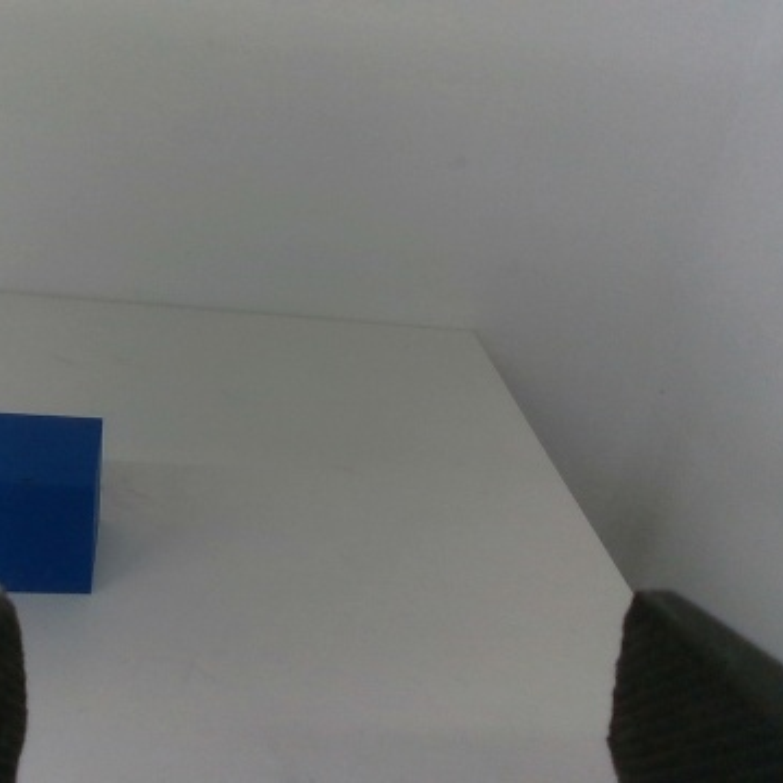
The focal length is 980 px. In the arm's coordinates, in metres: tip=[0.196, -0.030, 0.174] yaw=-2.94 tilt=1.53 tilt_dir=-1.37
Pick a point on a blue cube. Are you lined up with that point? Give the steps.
Blue cube: pixel (25, 477)
Where the gripper would land, going straight down: below the image
Error right in the image ~ -0.088 m
Error up in the image ~ 0.224 m
Image right, in the arm's axes = (cos(yaw), sin(yaw)) = (cos(-2.94), sin(-2.94)) = (-0.980, -0.200)
Image up, in the arm's axes = (-sin(yaw), cos(yaw)) = (0.200, -0.980)
Move = error right * image right + error up * image up = -0.088 * (-0.980, -0.200) + 0.224 * (0.200, -0.980) = (0.131, -0.202) m
New position = tip + move = (0.196, -0.030) + (0.131, -0.202) = (0.327, -0.232) m
Length of the move = sqrt(0.131**2 + (-0.202)**2) = 0.241 m
Lined up (within 0.02 m)? 0.241 >= 0.02, so no
